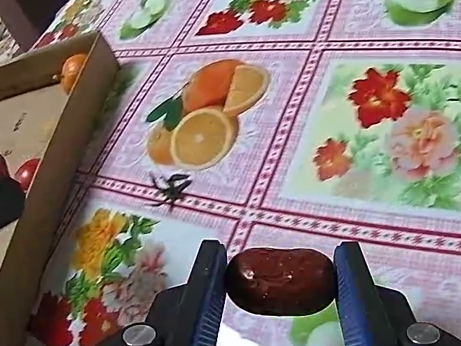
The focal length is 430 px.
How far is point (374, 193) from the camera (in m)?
0.19
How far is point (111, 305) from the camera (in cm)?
19.7
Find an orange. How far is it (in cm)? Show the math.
Pixel: (204, 136)
Edge pixels: (181, 166), (222, 112)
Apparent span = sqrt((222 - 181)^2 + (166 - 112)^2) = 68 px
True span ≈ 4.1 cm
Distance = focal length * true span / apparent span = 430 * 4.1 / 68 = 25.9 cm
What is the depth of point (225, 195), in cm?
21.9
